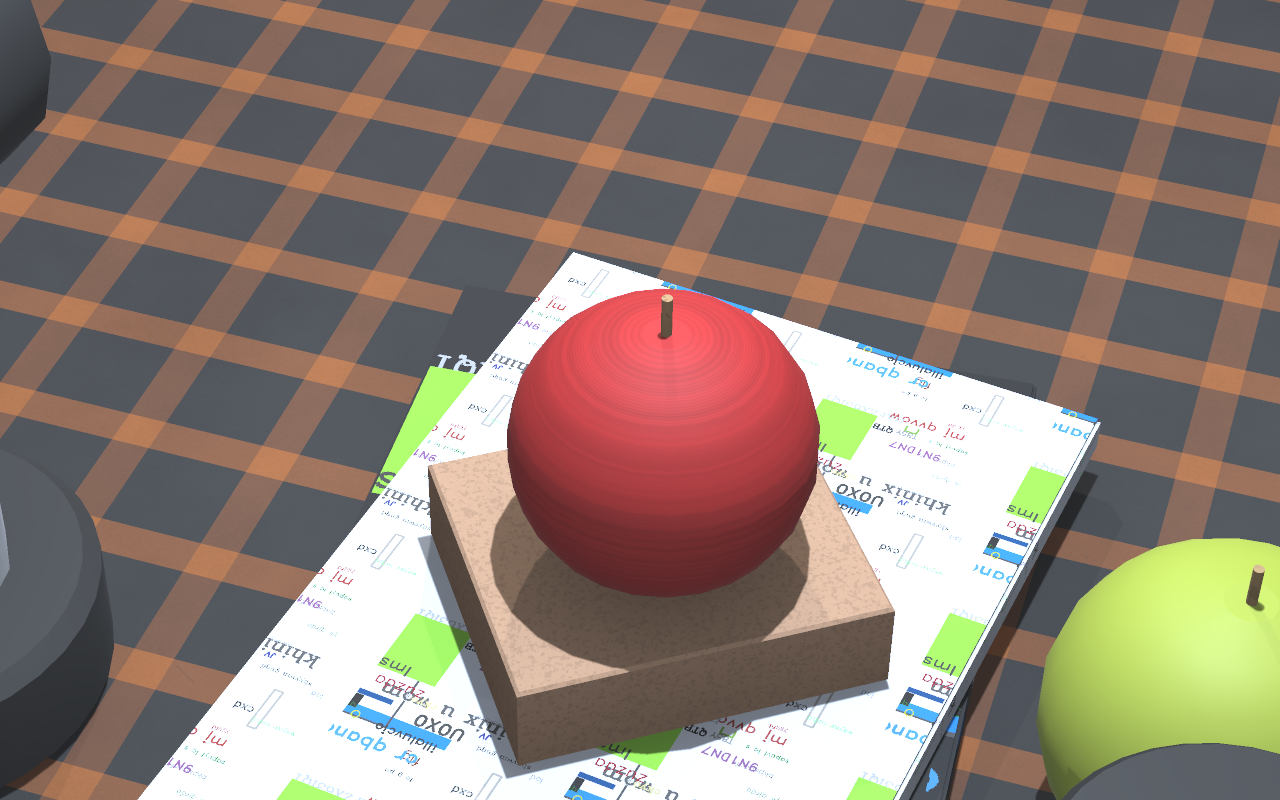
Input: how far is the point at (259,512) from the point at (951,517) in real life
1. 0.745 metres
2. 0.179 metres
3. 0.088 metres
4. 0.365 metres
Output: 2
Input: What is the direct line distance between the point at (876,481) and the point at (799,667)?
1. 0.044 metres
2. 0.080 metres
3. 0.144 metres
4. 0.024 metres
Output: 2
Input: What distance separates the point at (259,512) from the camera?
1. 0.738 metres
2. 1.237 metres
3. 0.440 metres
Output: 1
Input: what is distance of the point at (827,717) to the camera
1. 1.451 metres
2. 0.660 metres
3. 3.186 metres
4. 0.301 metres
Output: 2
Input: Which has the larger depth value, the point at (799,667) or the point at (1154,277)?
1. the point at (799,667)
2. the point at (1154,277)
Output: 2
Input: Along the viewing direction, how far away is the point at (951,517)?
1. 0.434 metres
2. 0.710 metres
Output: 2
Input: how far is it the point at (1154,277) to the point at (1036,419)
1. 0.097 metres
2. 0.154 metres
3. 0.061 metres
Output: 1
